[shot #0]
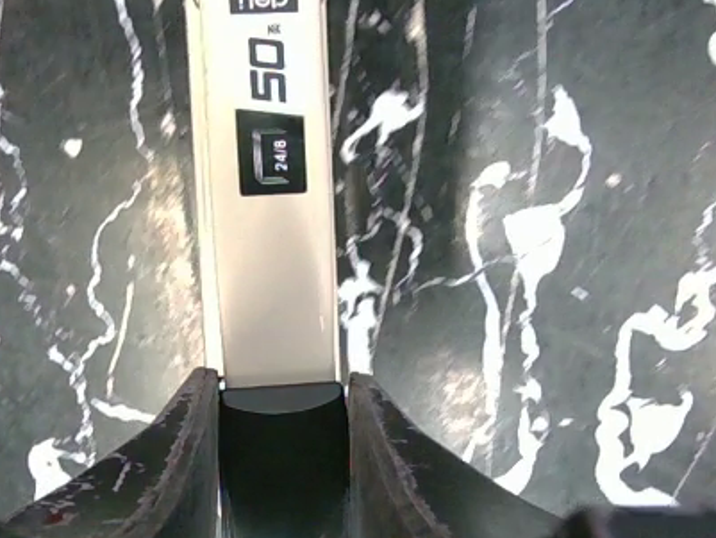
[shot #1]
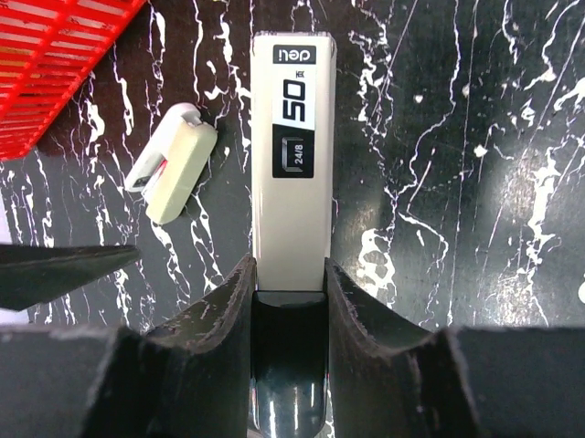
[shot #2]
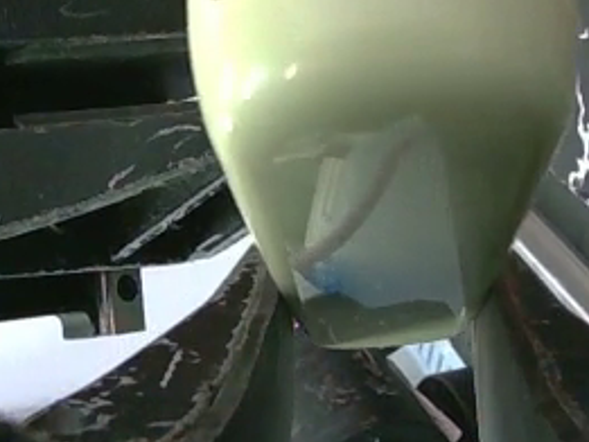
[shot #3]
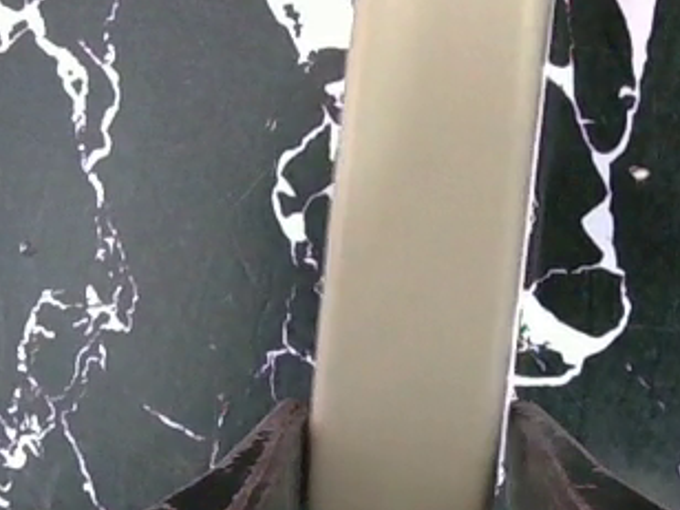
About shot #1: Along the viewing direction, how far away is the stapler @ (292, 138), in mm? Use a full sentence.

The distance between the camera and the stapler @ (292, 138) comes out to 126 millimetres.

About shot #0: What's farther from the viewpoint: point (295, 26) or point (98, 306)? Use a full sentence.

Depth comparison of point (295, 26) and point (98, 306): the farther is point (98, 306).

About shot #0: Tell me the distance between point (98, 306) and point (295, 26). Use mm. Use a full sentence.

The 3D distance between point (98, 306) and point (295, 26) comes to 99 millimetres.

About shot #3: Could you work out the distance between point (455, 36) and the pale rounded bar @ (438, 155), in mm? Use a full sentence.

A straight line from point (455, 36) to the pale rounded bar @ (438, 155) would be 18 millimetres long.

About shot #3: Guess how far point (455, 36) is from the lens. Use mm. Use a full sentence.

The distance from the camera to point (455, 36) is 129 millimetres.

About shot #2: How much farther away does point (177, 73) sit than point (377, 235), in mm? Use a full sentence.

Point (177, 73) is more remote from the camera than point (377, 235) by 74 millimetres.

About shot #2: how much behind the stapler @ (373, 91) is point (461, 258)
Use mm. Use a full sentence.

Subtracting the depth of the stapler @ (373, 91) from that of point (461, 258) gives 27 millimetres.

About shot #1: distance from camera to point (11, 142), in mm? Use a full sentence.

From the lens, point (11, 142) is about 383 millimetres away.

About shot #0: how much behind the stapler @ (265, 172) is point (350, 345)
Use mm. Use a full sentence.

The distance from the camera to point (350, 345) exceeds that to the stapler @ (265, 172) by 49 millimetres.

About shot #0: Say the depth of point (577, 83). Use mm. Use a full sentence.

Point (577, 83) appears at a camera distance of 170 millimetres.

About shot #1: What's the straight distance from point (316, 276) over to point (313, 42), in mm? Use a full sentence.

The actual distance between point (316, 276) and point (313, 42) is close to 83 millimetres.

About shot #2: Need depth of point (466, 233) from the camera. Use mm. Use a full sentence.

Looking through the camera, point (466, 233) is about 93 millimetres away.

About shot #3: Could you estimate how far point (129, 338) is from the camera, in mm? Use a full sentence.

Along the camera's viewing axis, point (129, 338) is 197 millimetres out.

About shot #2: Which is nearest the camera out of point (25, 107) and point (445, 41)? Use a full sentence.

For point (25, 107) versus point (445, 41), closer to the camera is point (445, 41).

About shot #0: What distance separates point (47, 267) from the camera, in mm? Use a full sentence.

The depth at point (47, 267) is 189 millimetres.

